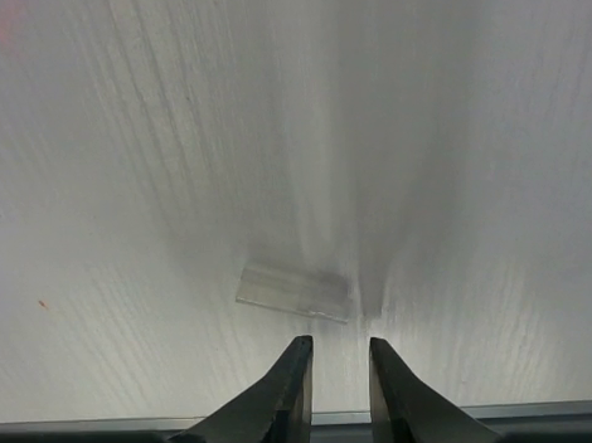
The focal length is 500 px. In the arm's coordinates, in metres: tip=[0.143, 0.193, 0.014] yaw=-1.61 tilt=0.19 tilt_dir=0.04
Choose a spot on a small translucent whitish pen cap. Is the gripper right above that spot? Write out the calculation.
Small translucent whitish pen cap: pixel (296, 290)
Going straight down, the gripper lands at: (341, 325)
Offset right in the picture ≈ -0.013 m
Offset up in the picture ≈ 0.015 m
Picture right, in the arm's axes = (cos(yaw), sin(yaw)) = (cos(-1.61), sin(-1.61)) = (-0.039, -0.999)
Picture up, in the arm's axes = (-sin(yaw), cos(yaw)) = (0.999, -0.039)
Move = offset right · picture right + offset up · picture up = -0.013 · (-0.039, -0.999) + 0.015 · (0.999, -0.039) = (0.015, 0.012) m
Target = tip + move = (0.143, 0.193) + (0.015, 0.012) = (0.158, 0.205) m
Length of the move = √(0.015² + 0.012²) = 0.019 m
Lined up (within 0.02 m)? 0.019 < 0.02, so yes
